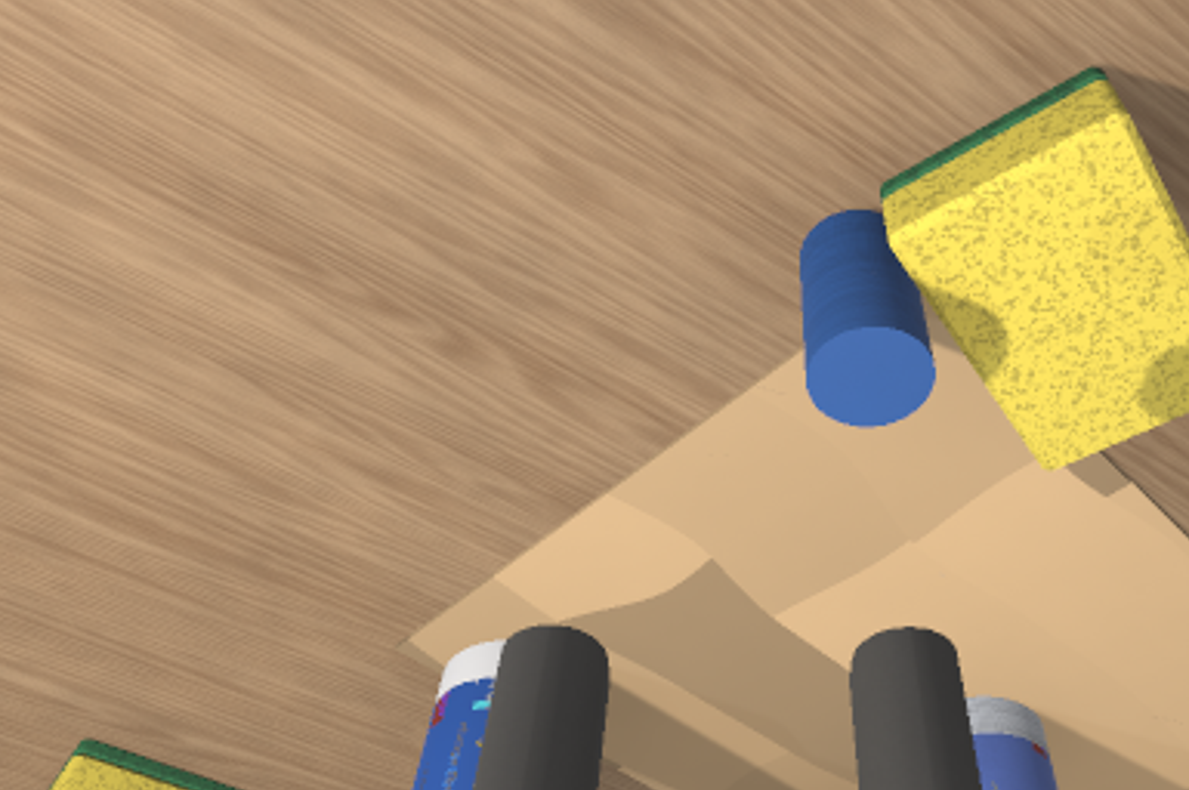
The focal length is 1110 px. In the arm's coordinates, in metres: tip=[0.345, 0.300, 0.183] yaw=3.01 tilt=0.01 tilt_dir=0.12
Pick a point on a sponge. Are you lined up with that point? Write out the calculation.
Sponge: pixel (1067, 273)
Where the gripper would land: (743, 127)
Error right in the picture ≈ 0.074 m
Error up in the picture ≈ -0.020 m
Picture right, in the arm's axes = (cos(yaw), sin(yaw)) = (cos(3.01), sin(3.01)) = (-0.991, 0.131)
Picture up, in the arm's axes = (-sin(yaw), cos(yaw)) = (-0.131, -0.991)
Move = error right × picture right + error up × picture up = 0.074 × (-0.991, 0.131) + (-0.020) × (-0.131, -0.991) = (-0.071, 0.030) m
New position = tip + move = (0.345, 0.300) + (-0.071, 0.030) = (0.274, 0.330) m
Distance to move = √((-0.071)² + 0.030²) = 0.077 m
Lined up (within 0.02 m)? 0.077 ≥ 0.02, so no
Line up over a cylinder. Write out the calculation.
Cylinder: pixel (863, 325)
Where the gripper would land: (743, 127)
Error right in the picture ≈ 0.027 m
Error up in the picture ≈ -0.021 m
Picture right, in the arm's axes = (cos(yaw), sin(yaw)) = (cos(3.01), sin(3.01)) = (-0.991, 0.131)
Picture up, in the arm's axes = (-sin(yaw), cos(yaw)) = (-0.131, -0.991)
Move = error right × picture right + error up × picture up = 0.027 × (-0.991, 0.131) + (-0.021) × (-0.131, -0.991) = (-0.024, 0.024) m
New position = tip + move = (0.345, 0.300) + (-0.024, 0.024) = (0.321, 0.324) m
Distance to move = √((-0.024)² + 0.024²) = 0.034 m
Lined up to begin with (within 0.02 m)? 0.034 ≥ 0.02, so no
